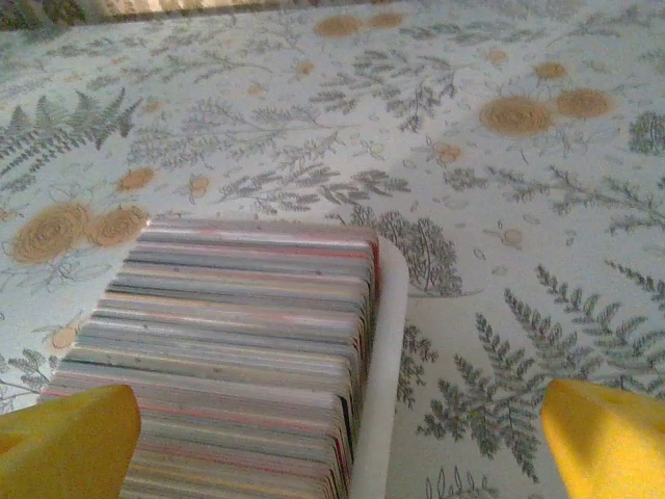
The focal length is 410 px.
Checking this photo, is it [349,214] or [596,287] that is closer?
[596,287]

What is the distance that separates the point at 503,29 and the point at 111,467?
1.156 ft

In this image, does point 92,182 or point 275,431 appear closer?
point 275,431

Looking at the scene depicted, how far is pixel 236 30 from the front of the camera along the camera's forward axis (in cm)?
36.1

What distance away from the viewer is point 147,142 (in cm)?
27.4

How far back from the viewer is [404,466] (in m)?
0.14

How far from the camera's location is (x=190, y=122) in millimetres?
283

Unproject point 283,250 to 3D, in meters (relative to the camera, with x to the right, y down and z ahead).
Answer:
(-0.017, 0.000, 0.132)

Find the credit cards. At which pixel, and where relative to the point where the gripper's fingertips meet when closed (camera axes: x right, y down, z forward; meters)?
[239, 333], offset (-0.028, -0.012, 0.022)

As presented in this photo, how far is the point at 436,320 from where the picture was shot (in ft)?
0.56

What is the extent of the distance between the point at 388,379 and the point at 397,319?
0.02m

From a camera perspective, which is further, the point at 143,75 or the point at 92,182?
the point at 143,75

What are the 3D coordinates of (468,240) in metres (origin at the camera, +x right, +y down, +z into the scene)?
(0.063, -0.004, 0.193)

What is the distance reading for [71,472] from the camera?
7.2 centimetres

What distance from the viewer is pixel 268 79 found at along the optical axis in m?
0.30

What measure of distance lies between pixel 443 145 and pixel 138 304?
18.3cm

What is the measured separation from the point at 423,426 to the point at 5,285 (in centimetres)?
22.2

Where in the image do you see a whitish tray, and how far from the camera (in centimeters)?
(387, 343), 12.1 centimeters

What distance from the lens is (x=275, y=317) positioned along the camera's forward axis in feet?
0.38
